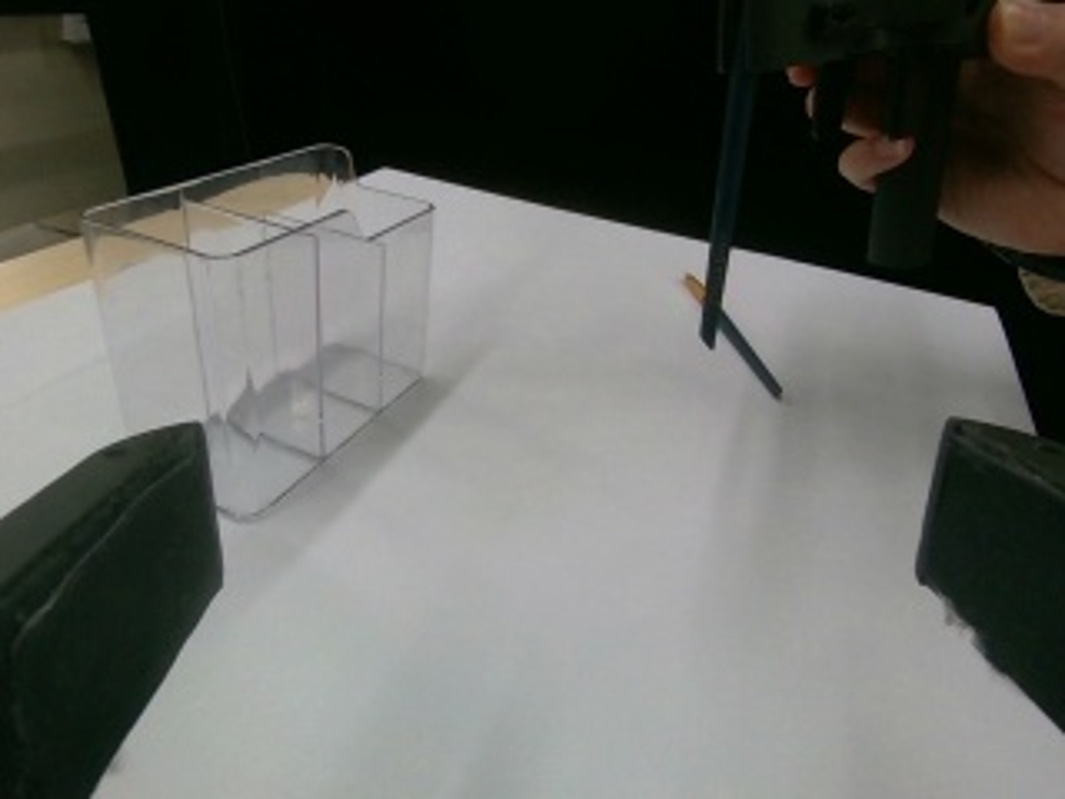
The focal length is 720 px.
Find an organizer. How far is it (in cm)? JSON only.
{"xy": [264, 261], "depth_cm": 22.0}
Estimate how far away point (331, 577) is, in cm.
24.1
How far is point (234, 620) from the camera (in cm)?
22.2
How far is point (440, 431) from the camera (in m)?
0.32
